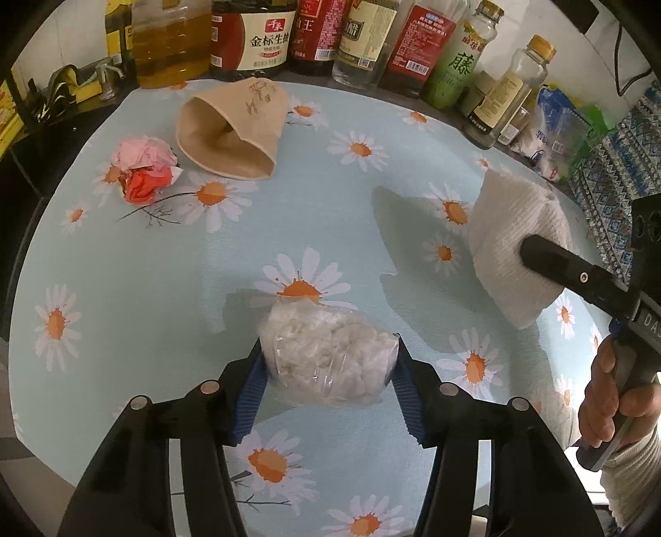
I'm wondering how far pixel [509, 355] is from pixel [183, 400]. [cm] Just about 22.1 cm.
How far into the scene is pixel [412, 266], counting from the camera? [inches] Roughly 6.8 in.
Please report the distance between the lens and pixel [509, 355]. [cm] 16.6 cm.
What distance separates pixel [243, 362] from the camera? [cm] Estimated at 9.0 cm.
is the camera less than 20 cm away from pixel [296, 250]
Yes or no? Yes
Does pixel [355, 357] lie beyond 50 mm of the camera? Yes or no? Yes
